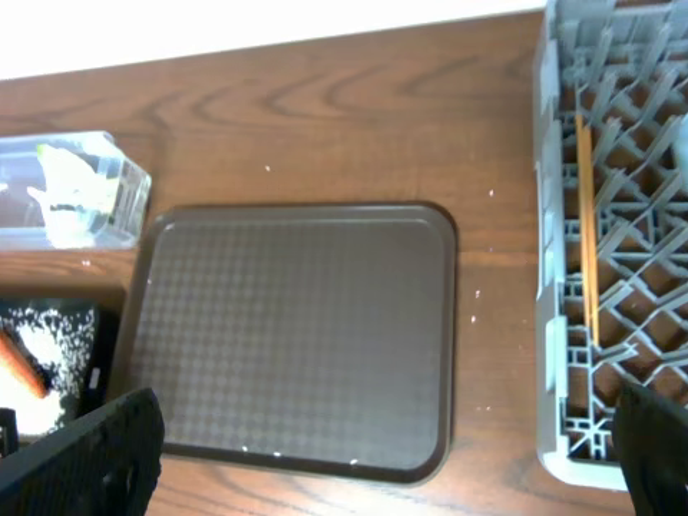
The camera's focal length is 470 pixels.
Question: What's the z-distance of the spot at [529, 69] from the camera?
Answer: 56.4 centimeters

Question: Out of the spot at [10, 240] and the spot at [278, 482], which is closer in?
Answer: the spot at [278, 482]

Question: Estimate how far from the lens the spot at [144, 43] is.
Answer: 71.9 centimeters

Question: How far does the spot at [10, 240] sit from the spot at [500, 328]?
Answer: 65.2 centimeters

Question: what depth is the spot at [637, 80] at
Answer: 50.1 centimeters

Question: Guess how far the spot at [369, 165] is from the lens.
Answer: 58.9 centimeters

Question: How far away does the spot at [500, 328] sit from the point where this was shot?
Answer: 48.5 centimeters

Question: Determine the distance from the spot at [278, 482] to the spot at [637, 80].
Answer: 59.8 centimeters

